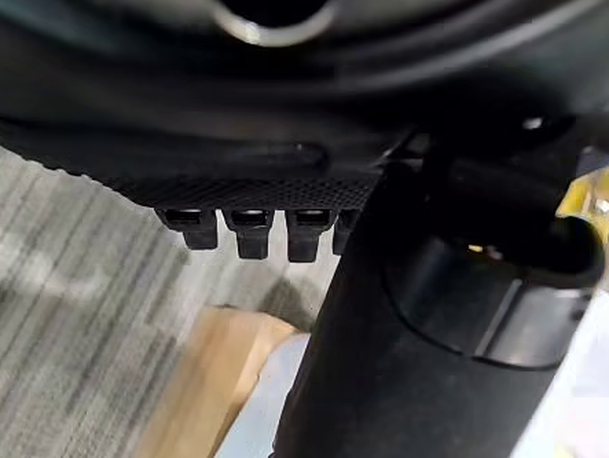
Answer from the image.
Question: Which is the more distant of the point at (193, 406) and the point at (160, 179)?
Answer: The point at (193, 406) is more distant.

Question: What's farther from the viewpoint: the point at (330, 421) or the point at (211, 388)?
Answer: The farther one is the point at (211, 388).

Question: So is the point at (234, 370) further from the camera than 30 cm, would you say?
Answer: yes

